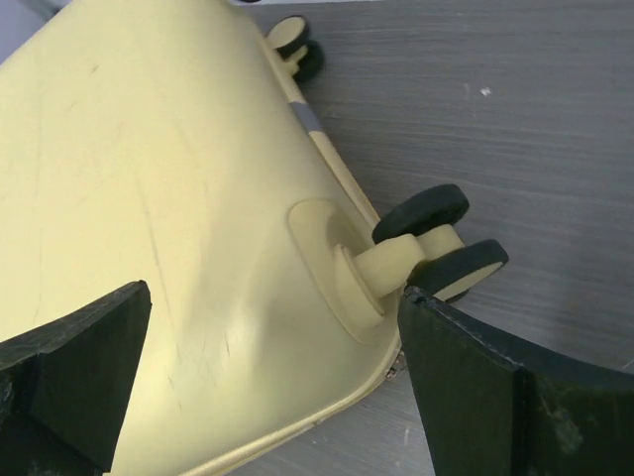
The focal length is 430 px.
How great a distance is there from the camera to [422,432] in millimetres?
372

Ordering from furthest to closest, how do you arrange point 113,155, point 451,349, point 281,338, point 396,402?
point 396,402 > point 113,155 > point 281,338 > point 451,349

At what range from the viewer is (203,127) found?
238mm

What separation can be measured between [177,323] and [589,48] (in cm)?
42.9

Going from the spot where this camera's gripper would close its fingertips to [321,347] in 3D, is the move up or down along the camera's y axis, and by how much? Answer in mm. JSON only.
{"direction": "down", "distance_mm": 33}

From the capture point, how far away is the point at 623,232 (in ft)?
1.188

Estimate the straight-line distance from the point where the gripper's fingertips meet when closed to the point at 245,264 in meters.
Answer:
0.062

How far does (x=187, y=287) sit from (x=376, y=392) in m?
0.244

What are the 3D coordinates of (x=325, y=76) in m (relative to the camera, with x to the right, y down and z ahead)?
(0.009, -0.186, 0.498)

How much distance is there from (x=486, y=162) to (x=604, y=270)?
0.430 feet

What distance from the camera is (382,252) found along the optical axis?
22.4 cm

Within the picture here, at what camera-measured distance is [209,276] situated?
0.212 metres

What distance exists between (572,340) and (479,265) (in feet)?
0.651

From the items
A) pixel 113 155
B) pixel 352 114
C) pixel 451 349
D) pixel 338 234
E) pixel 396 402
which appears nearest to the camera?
pixel 451 349

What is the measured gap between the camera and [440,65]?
0.452 m

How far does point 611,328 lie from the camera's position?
34.8cm

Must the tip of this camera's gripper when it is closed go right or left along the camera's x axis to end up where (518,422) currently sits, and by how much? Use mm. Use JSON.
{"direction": "right", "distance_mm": 52}

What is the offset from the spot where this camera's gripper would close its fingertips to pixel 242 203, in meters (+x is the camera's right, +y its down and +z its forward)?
(-0.022, -0.037, 0.068)

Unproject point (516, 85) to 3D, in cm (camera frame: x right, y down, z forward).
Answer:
(18.7, -14.3, 42.1)

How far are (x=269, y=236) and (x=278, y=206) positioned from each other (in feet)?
0.057

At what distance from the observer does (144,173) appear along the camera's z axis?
0.243 meters

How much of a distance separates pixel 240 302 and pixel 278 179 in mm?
68

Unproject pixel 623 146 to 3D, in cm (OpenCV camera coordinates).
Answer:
(25.4, -7.6, 37.8)

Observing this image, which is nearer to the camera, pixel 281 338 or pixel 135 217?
pixel 281 338

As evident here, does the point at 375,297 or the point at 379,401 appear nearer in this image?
the point at 375,297

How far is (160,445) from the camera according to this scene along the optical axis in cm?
21.4

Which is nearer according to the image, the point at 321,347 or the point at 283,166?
the point at 321,347
